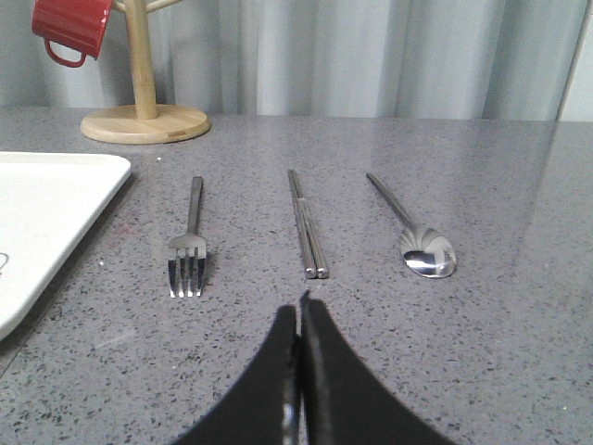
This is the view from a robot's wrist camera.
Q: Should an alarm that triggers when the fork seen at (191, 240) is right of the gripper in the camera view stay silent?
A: yes
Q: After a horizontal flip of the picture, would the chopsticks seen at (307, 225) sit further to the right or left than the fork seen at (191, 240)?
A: left
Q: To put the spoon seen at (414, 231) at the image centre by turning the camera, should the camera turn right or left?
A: right
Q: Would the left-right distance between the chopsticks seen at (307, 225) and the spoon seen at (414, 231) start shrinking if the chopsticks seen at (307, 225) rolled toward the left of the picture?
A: no
